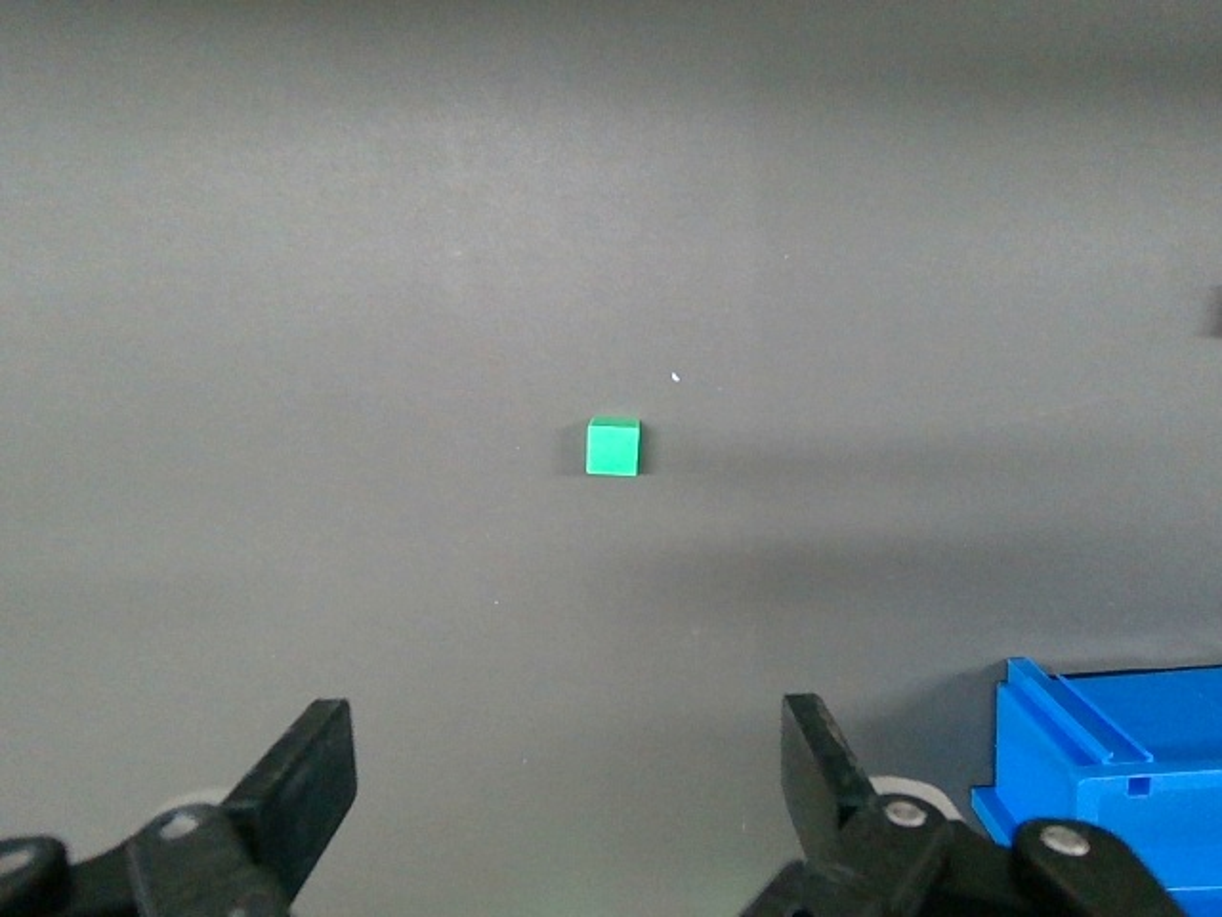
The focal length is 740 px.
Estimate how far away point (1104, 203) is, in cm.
50.8
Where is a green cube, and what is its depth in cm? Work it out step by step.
Position in the image: (611, 447)
Endpoints: (613, 417), (613, 476)
Size in the image = 476 - 417 = 59 px
Actual size ~ 4.2 cm
Distance from the camera = focal length * actual size / size in the image = 740 * 4.2 / 59 = 52.7 cm
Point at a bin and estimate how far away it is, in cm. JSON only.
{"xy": [1108, 767], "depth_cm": 45.1}
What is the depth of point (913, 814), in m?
0.103
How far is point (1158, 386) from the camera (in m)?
0.533
